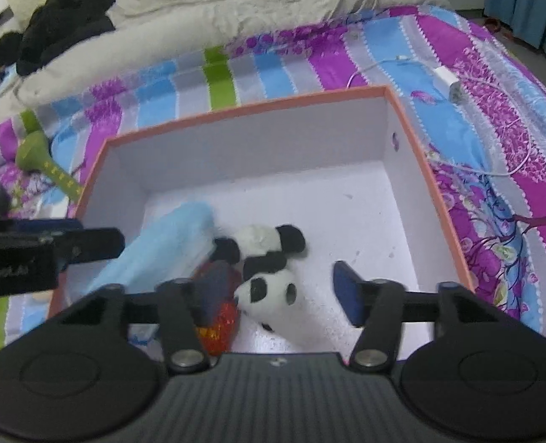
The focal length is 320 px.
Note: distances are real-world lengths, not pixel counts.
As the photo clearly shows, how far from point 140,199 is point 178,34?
359 millimetres

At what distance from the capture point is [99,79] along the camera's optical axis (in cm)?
53.0

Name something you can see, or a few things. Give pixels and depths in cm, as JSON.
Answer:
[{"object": "panda plush", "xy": [271, 270], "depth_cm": 27.1}, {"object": "green stick toy", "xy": [44, 163], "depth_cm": 49.0}]

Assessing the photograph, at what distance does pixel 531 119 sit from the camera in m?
0.329

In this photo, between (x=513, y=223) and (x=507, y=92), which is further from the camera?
(x=507, y=92)

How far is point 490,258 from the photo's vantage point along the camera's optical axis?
0.234 m

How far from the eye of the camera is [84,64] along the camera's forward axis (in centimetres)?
54.1

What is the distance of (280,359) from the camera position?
6.5 cm

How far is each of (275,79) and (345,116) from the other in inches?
8.95

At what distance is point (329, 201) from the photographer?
0.359 metres

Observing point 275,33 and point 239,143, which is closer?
point 239,143

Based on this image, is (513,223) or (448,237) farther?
(513,223)

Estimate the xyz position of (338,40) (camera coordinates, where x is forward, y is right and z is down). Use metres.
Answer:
(0.498, 0.121, -0.333)

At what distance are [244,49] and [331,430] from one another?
0.598 meters

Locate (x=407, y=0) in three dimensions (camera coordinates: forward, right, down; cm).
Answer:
(54.1, 31.2, -50.7)

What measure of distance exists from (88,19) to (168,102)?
1.993 ft

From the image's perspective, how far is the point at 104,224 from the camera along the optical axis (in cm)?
32.0

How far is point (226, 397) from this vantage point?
0.053 m
